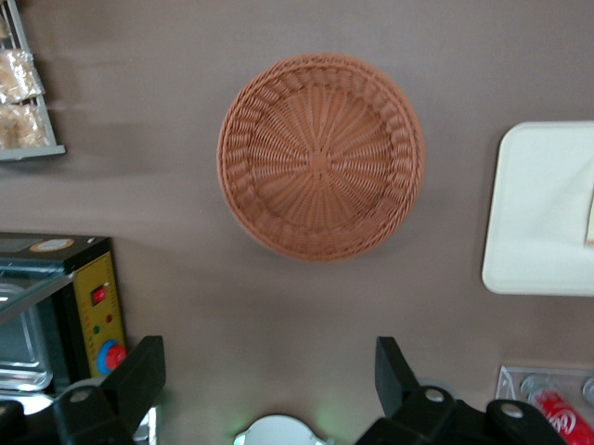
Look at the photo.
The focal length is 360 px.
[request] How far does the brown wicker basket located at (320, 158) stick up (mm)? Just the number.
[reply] 52
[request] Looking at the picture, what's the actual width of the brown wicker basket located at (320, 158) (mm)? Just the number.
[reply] 291
